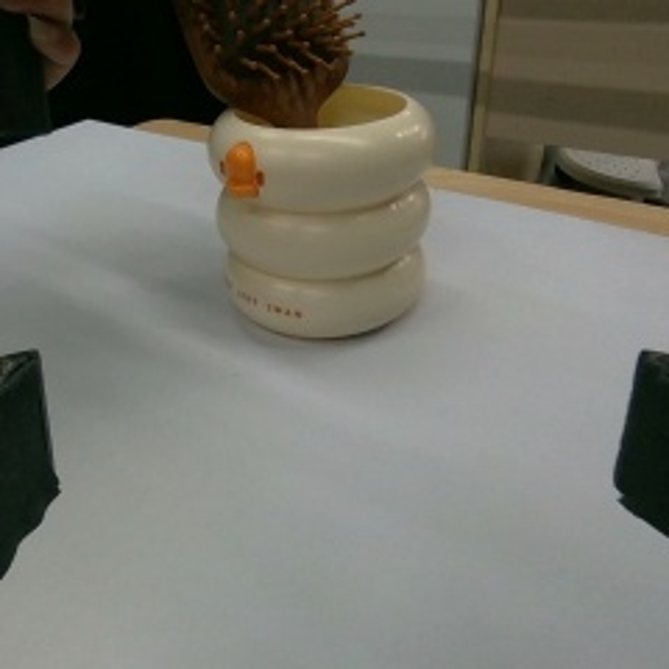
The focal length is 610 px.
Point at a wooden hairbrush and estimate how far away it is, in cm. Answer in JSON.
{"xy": [271, 51], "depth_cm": 26.0}
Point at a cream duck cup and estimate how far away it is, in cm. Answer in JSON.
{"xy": [324, 210], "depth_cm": 25.2}
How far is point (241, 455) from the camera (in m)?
0.234
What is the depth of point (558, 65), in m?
1.272
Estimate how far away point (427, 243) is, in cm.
37.1
